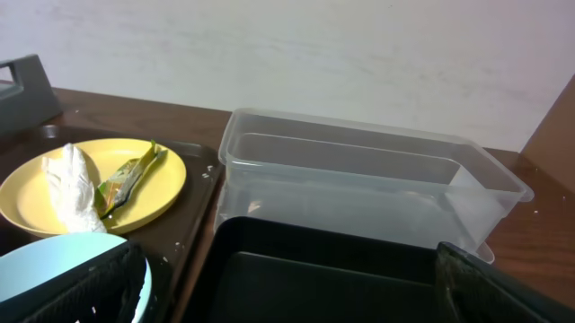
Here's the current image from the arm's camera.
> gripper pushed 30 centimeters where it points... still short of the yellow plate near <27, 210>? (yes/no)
No
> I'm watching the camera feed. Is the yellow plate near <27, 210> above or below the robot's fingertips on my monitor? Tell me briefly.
In the frame, the yellow plate near <27, 210> is above the robot's fingertips.
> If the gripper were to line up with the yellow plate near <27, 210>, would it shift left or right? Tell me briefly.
Left, no doubt.
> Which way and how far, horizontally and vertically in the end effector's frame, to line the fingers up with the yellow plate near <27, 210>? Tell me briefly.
Move 26.8 centimeters left and 10.1 centimeters down.
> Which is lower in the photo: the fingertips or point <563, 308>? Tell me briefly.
Point <563, 308> is lower in the photo.
